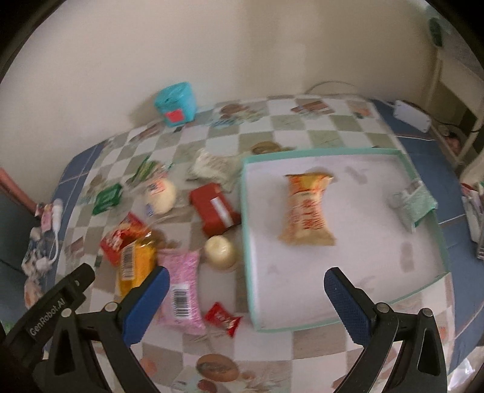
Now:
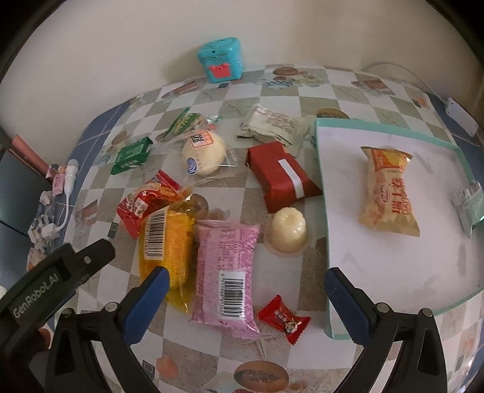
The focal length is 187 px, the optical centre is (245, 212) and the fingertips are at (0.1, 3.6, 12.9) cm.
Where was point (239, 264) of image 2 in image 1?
[183, 279]
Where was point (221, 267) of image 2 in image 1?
[172, 281]
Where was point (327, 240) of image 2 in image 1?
[250, 257]
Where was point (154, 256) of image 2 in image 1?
[128, 277]
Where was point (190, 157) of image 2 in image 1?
[148, 203]
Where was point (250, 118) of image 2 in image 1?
[194, 164]
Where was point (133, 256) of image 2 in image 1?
[115, 279]
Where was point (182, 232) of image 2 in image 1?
[146, 259]
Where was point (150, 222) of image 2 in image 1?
[124, 253]
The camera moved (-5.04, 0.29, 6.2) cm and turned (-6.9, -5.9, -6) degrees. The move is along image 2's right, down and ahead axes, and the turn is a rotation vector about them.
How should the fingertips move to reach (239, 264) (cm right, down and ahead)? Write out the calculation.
Same point in image 1: (183, 279)
Lens distortion: too large to triangulate
Depth by eye ≈ 14.4 cm
Right of the camera = (x − centre x) × depth ÷ focal length = (239 − 245) × 14.4 ÷ 187 = -0.5 cm
Down from the camera = (y − centre y) × depth ÷ focal length = (264 − 212) × 14.4 ÷ 187 = 4.0 cm
Offset = (right, down, depth) − fingertips = (-0.5, 4.0, 14.4) − (0.1, 3.6, 12.9) = (-0.6, 0.4, 1.5) cm
If I closed now, would that point be between the fingertips? maybe
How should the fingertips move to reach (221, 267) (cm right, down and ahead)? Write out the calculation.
Same point in image 1: (172, 281)
Lens distortion: too large to triangulate
Depth by eye ≈ 14.3 cm
Right of the camera = (x − centre x) × depth ÷ focal length = (221 − 245) × 14.3 ÷ 187 = -1.8 cm
Down from the camera = (y − centre y) × depth ÷ focal length = (267 − 212) × 14.3 ÷ 187 = 4.2 cm
Offset = (right, down, depth) − fingertips = (-1.8, 4.2, 14.3) − (0.1, 3.6, 12.9) = (-1.9, 0.6, 1.4) cm
If I closed now, would that point be between the fingertips? maybe
